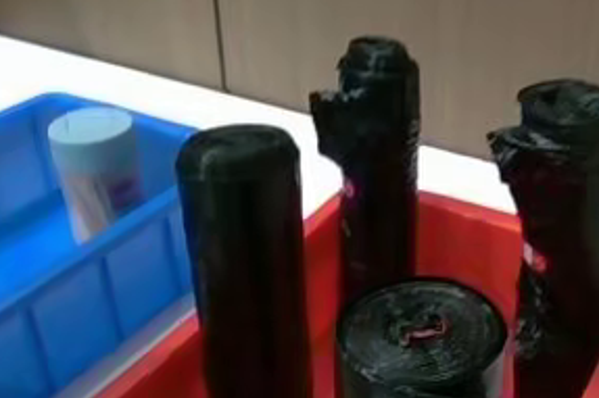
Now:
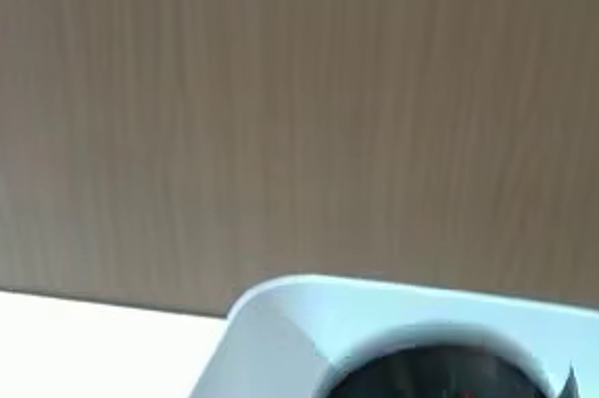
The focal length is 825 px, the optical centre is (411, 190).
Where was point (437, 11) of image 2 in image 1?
out of view
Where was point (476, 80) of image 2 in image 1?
out of view
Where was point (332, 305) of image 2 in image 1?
out of view
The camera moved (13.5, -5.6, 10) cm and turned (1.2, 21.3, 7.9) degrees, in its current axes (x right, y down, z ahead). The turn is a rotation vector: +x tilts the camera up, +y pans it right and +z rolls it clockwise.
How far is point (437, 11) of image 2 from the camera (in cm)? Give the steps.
Same point in image 1: out of view, so can't triangulate
Estimated depth ~ 40.4 cm
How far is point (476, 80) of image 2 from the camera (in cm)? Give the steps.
Same point in image 1: out of view, so can't triangulate
Estimated depth ~ 41.9 cm
